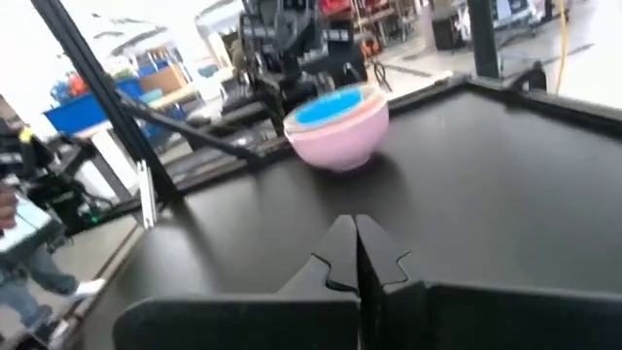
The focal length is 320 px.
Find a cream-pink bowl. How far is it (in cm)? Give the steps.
Location: (335, 144)
Edges: (293, 148), (388, 114)
Span in the image = sqrt((388 - 293)^2 + (148 - 114)^2) = 101 px
Real span ≈ 16.1 cm
Distance from the camera = focal length * real span / span in the image = 320 * 16.1 / 101 = 51.0 cm
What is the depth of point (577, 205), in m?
0.28
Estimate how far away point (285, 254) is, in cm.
38.2
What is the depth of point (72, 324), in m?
0.40
